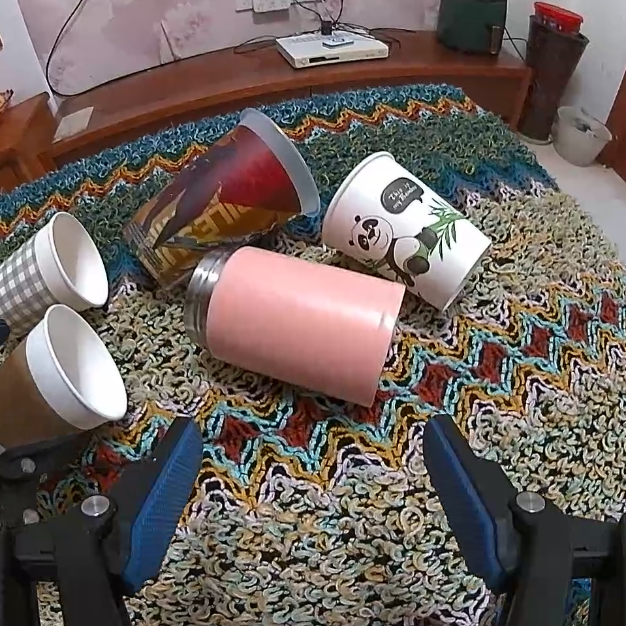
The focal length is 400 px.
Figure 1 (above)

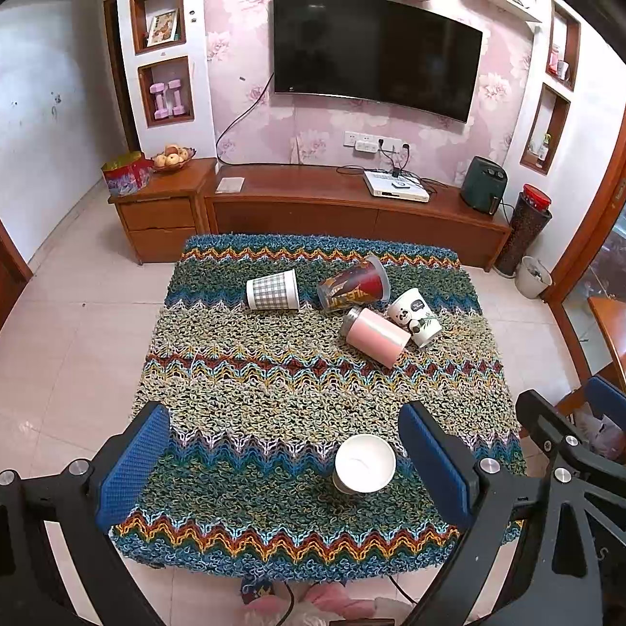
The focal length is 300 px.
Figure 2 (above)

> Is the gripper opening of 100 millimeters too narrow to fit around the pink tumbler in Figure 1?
no
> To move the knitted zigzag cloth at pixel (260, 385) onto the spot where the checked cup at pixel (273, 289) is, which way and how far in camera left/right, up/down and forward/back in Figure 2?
19 millimeters to the right, 150 millimeters up, 44 millimeters forward
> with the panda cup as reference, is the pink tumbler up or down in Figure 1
down
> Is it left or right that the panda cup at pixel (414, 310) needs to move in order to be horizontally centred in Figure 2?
left
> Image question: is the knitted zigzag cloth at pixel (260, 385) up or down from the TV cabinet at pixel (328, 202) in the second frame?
down
